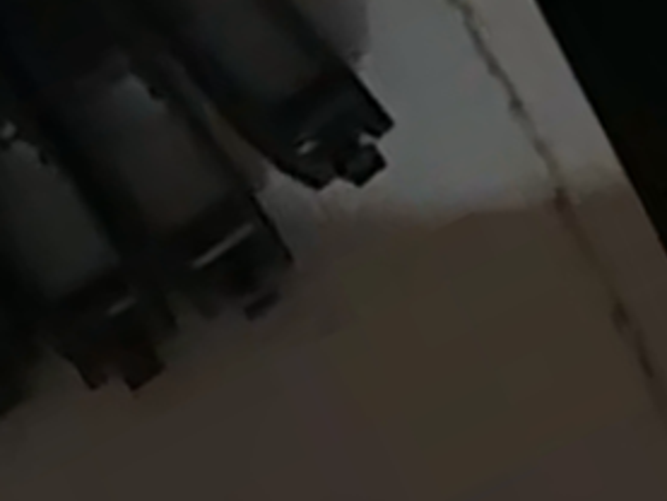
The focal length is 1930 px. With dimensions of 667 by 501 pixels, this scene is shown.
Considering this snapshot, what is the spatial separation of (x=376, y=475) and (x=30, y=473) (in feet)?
0.170

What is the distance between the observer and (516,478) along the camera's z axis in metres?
0.286

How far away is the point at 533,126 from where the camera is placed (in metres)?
0.291

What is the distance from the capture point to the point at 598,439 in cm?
28.5

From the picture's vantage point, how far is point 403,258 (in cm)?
29.2

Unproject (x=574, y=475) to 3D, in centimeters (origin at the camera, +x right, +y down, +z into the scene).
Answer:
(3.6, 3.3, 28.4)

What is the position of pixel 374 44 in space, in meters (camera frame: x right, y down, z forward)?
(0.006, -0.031, 0.293)

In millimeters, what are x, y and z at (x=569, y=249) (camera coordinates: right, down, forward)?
(35, 0, 289)

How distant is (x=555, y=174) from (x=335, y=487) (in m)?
0.058

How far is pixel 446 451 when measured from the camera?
28.8 cm

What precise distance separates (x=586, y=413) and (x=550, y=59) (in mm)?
54

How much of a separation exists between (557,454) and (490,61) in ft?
0.198

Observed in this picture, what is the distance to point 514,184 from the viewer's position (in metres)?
0.291

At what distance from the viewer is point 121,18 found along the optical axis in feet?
0.955

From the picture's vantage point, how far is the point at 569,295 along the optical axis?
0.289 m

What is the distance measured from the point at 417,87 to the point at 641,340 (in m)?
0.051

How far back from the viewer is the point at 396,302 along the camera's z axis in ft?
0.957

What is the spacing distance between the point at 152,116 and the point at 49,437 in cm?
5.0
